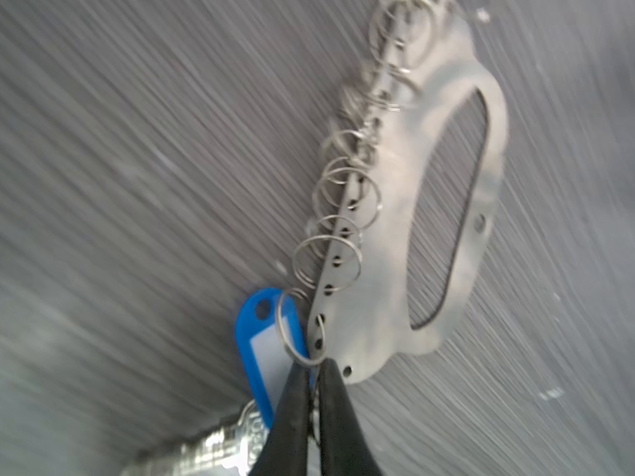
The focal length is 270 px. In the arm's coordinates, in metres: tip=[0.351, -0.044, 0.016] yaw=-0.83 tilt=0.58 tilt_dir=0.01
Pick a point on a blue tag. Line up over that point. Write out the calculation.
Blue tag: at (264, 346)
Where the gripper would land: (301, 366)
Error right in the image ≈ -0.015 m
Error up in the image ≈ 0.014 m
Image right, in the arm's axes = (cos(yaw), sin(yaw)) = (cos(-0.83), sin(-0.83)) = (0.675, -0.738)
Image up, in the arm's axes = (-sin(yaw), cos(yaw)) = (0.738, 0.675)
Move = error right × image right + error up × image up = -0.015 × (0.675, -0.738) + 0.014 × (0.738, 0.675) = (0.000, 0.021) m
New position = tip + move = (0.351, -0.044) + (0.000, 0.021) = (0.351, -0.023) m
Distance to move = √(0.000² + 0.021²) = 0.021 m
Already lined up (within 0.02 m)? 0.021 ≥ 0.02, so no
